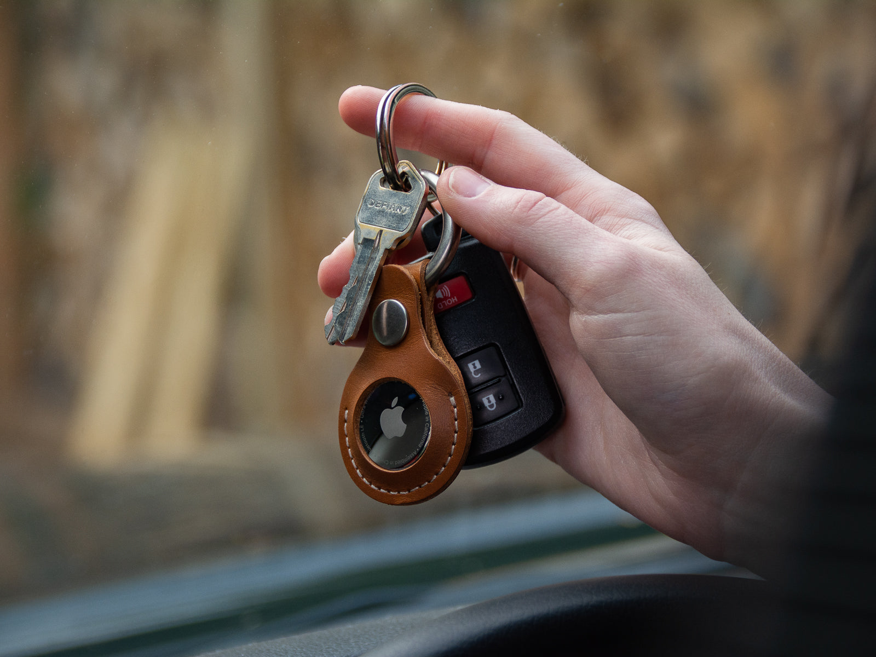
Teleop here, how wide is the second key ring @ (x=387, y=132) so I can set the jaws?
(A) 18 mm
(B) 48 mm
(C) 29 mm
-> C
Would a ruler show the leather airtag holder as wider than 20 mm?
(A) Yes
(B) No
-> A
What distance separates the second key ring @ (x=387, y=132) from the camera?
(A) 283 mm
(B) 483 mm
-> A
What would a ruler say the remote car key @ (x=494, y=351) is, lengthwise?
(A) 102 mm
(B) 50 mm
(C) 145 mm
(D) 72 mm
-> D
Which is larger in absolute terms, the metal split ring @ (x=445, y=239) or the silver key @ (x=375, y=245)?
(A) the silver key
(B) the metal split ring
-> A
